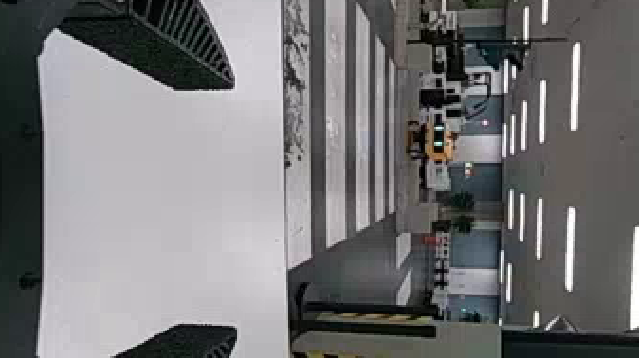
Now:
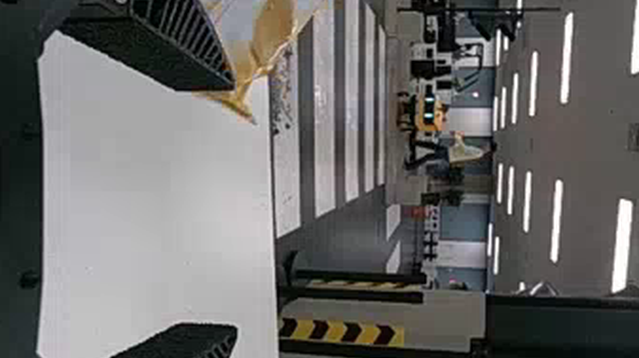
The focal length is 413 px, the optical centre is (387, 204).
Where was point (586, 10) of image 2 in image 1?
[592, 39]
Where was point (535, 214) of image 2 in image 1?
[548, 242]
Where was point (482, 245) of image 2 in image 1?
[494, 272]
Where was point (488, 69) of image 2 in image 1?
[496, 97]
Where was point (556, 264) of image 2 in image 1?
[571, 292]
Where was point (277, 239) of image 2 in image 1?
[289, 269]
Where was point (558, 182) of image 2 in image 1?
[570, 209]
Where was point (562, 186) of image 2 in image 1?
[574, 213]
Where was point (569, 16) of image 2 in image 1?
[576, 45]
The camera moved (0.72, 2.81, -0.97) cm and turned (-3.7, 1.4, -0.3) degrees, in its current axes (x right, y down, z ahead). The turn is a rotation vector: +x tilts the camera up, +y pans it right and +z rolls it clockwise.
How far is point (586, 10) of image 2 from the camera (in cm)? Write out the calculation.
Match in image 1: (592, 39)
Lens distortion: small
Without the rotation = (592, 39) rotated by (3.7, -1.4, 0.3) degrees = (586, 10)
Parallax in x = 586 - 586 = 0 px, too small to triangulate
Estimated depth ≈ 513.4 cm
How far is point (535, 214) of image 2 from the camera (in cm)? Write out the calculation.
Match in image 1: (548, 242)
Lens distortion: small
Without the rotation = (548, 242) rotated by (3.7, -1.4, 0.3) degrees = (536, 216)
Parallax in y = 216 - 214 = 2 px, too small to triangulate
Estimated depth ≈ 774.7 cm
